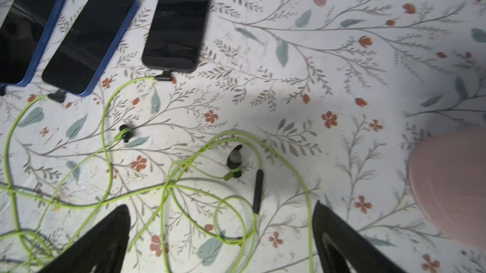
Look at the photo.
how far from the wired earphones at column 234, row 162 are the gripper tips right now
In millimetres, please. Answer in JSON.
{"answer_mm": 82}

